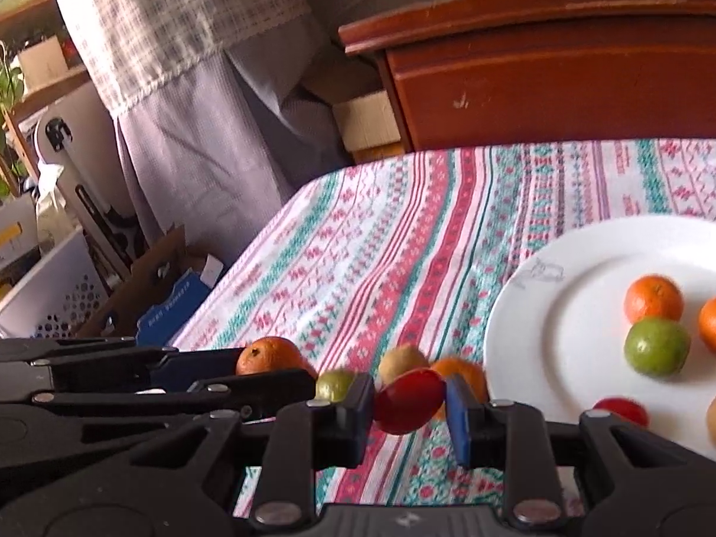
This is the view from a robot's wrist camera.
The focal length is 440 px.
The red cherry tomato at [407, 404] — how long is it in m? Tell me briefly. 0.025 m or so.
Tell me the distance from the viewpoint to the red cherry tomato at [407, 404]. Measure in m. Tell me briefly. 0.135 m.
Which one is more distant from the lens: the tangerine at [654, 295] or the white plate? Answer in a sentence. I think the white plate.
